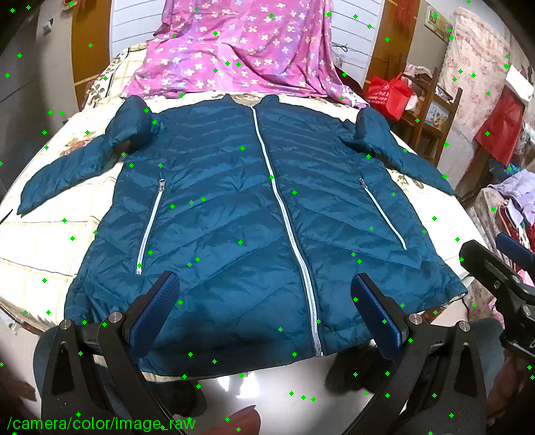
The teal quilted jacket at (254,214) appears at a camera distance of 0.258m.
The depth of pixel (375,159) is 0.422m.
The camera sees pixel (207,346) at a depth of 0.153m.
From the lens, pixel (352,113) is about 0.780m away.
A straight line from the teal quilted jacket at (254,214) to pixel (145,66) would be 0.889m long.
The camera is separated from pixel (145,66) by 0.593m.
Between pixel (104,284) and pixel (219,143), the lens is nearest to pixel (104,284).
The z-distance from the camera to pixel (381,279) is 0.200m.
